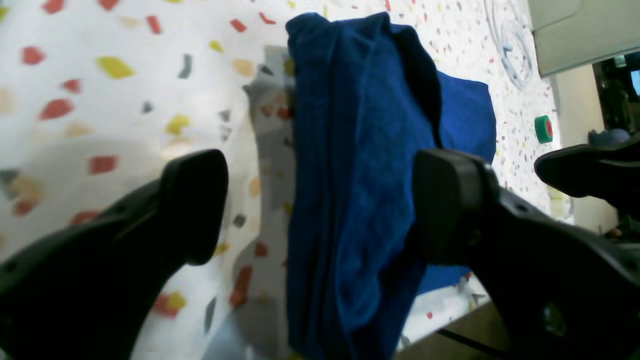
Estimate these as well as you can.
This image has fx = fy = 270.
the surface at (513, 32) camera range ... 20.3 in
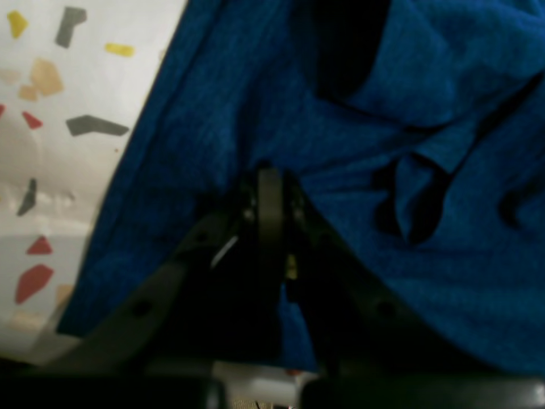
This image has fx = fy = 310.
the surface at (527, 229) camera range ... 5.2 in
